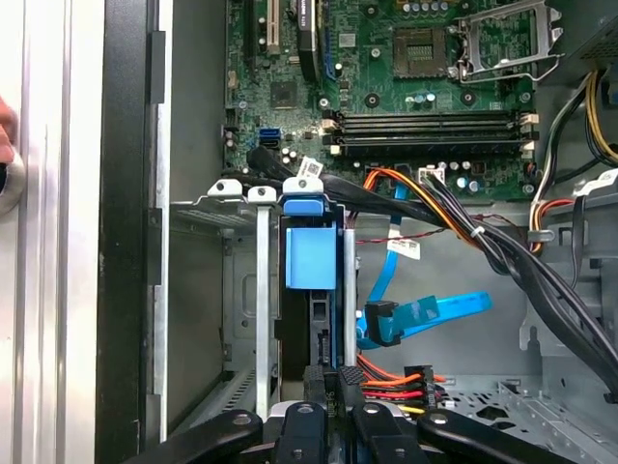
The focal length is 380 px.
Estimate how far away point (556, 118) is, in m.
0.288
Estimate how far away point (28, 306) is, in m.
0.341
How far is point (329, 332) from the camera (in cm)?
16.8
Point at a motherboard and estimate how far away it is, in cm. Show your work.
Position in the image: (354, 86)
Endpoints: (226, 101), (533, 101)
Span in pixels = 533 - 226 = 307 px
Physical span: about 24.3 cm
Depth = focal length * physical span / span in pixels = 380 * 24.3 / 307 = 30.1 cm
